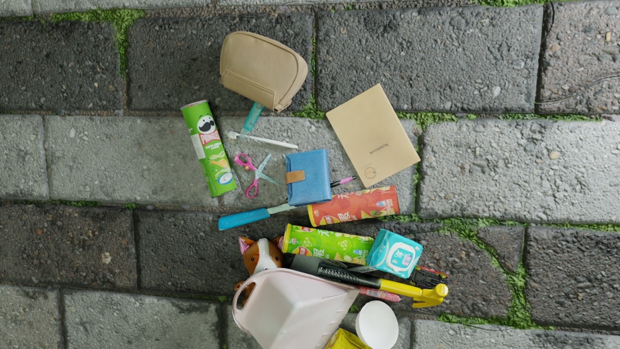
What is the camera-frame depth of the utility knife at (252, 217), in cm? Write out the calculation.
Edge pixels: (217, 225), (295, 206)
Physical size across the view ≈ 20.6 cm
Apparent size = √((295 − 217)² + (225 − 206)²) = 80 px
Focal length ≈ 440 px
Distance = focal length × physical size / apparent size = 440 × 20.6 / 80 = 113.3 cm
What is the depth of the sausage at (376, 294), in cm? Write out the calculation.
Edge pixels: (359, 288), (400, 299)
Physical size across the view ≈ 10.7 cm
Apparent size = √((400 − 359)² + (299 − 288)²) = 42 px
Distance = focal length × physical size / apparent size = 440 × 10.7 / 42 = 112.1 cm
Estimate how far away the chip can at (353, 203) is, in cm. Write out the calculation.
Edge pixels: (308, 213), (397, 199)
Physical size across the view ≈ 21.7 cm
Apparent size = √((397 − 308)² + (213 − 199)²) = 90 px
Distance = focal length × physical size / apparent size = 440 × 21.7 / 90 = 106.1 cm
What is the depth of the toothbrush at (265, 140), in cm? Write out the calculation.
Edge pixels: (227, 134), (297, 148)
Physical size across the view ≈ 17.9 cm
Apparent size = √((297 − 227)² + (148 − 134)²) = 71 px
Distance = focal length × physical size / apparent size = 440 × 17.9 / 71 = 110.9 cm
